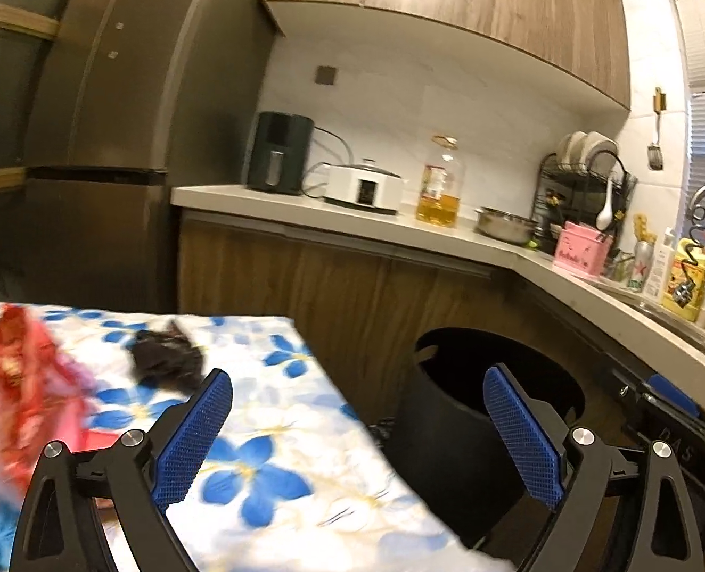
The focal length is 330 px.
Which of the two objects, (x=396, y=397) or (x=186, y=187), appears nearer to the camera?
(x=186, y=187)

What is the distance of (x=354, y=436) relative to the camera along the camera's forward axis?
1.025ft

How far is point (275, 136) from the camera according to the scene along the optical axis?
1043 millimetres

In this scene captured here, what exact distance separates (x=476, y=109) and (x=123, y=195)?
1376mm

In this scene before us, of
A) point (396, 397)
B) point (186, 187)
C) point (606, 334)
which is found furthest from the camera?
point (396, 397)

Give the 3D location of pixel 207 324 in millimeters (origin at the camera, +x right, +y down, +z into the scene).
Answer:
(-226, 61, 468)

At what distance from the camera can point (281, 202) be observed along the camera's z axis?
809 mm

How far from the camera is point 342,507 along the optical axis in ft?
0.70

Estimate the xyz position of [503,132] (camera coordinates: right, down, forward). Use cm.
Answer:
(67.7, -68.8, 122.5)

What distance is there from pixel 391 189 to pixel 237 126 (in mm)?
651

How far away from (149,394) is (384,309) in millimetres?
690

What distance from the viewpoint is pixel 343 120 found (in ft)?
4.06

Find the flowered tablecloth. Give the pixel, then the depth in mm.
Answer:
[309, 503], 210 mm

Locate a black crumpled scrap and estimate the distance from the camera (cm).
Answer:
[165, 359], 27.3 cm

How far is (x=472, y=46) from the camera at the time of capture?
910 mm

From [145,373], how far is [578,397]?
49.6cm

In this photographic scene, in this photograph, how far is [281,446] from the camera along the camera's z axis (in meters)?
0.27

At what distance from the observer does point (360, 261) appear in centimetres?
85.3

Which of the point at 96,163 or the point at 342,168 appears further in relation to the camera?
the point at 342,168
